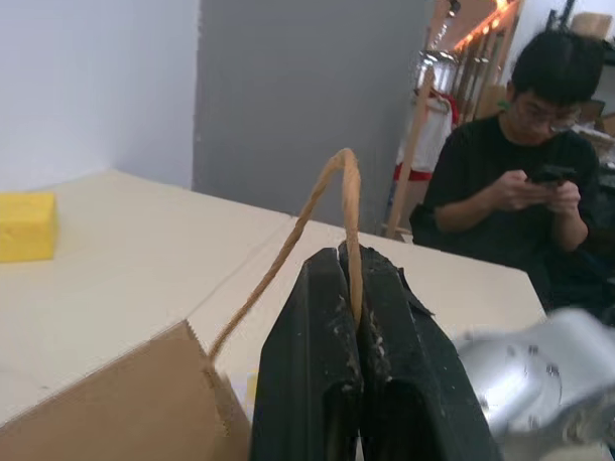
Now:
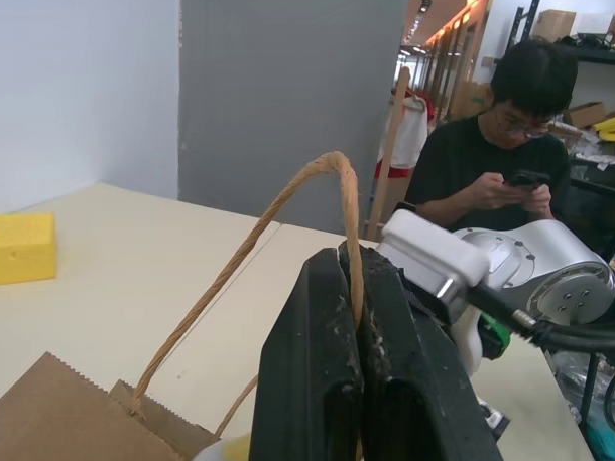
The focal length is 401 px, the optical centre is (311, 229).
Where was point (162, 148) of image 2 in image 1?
[177, 139]
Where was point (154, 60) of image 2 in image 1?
[171, 49]
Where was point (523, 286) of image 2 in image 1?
moved
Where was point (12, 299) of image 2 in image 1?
[4, 277]
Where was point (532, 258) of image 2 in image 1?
moved
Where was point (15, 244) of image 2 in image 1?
[11, 221]
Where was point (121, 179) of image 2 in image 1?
[133, 168]
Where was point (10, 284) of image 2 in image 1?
[5, 262]
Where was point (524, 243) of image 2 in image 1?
moved
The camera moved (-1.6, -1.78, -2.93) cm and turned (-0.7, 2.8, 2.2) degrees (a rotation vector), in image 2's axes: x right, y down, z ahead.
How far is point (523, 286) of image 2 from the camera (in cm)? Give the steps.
In image 1: it moved, so can't triangulate
Estimated depth ≈ 22.6 cm
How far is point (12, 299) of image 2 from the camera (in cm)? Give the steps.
In image 1: (4, 277)
Lens distortion: small
Corrected for the turn = (4, 277) rotated by (0.7, -2.8, -2.2) degrees = (-26, 286)
Shift in x = -26 - 12 = -38 px
Pixels from centre = -26 - 311 = -337 px
Depth = (focal length * move right - pixels from centre * move ahead) / shift = (401 * (-1.6) - (-337) * (-2.93)) / (-38) = (-641.6 - 987.41) / (-38) = -1629.01 / (-38) = 42.9 cm
